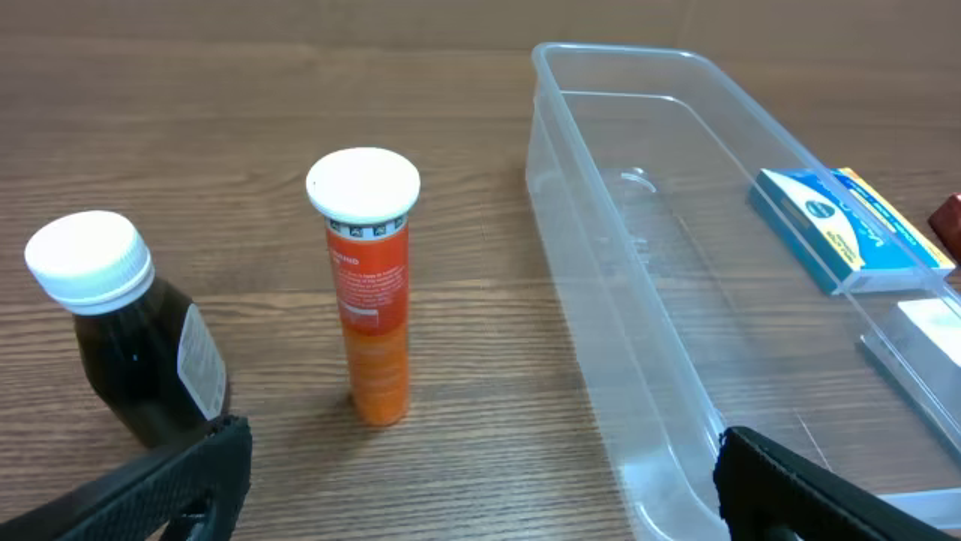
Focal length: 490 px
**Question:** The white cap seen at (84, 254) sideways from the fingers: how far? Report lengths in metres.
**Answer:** Left by 0.122 metres.

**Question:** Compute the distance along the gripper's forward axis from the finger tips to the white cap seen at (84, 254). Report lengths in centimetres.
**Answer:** Around 6.5 centimetres.

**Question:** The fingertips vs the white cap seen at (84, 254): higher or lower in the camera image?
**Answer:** Lower.

